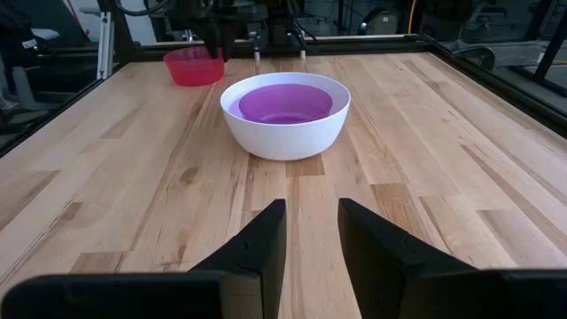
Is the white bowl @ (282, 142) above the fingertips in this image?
Yes.
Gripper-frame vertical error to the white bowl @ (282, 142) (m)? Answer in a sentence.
The up/down move of the end effector in its own frame that lines it up with the white bowl @ (282, 142) is 0.04 m down.
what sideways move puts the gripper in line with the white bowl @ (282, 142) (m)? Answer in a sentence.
In the left-right direction, the white bowl @ (282, 142) is displaced from the claw by 0.02 m left.
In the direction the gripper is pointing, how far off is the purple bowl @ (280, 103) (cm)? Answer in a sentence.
The axial distance from the jaws to the purple bowl @ (280, 103) is 33 cm.
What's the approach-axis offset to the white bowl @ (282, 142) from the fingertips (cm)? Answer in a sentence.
To be level with the white bowl @ (282, 142), the gripper must still advance 21 cm.
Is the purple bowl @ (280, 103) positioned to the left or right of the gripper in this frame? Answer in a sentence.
Measured against the claw, the purple bowl @ (280, 103) lies left.
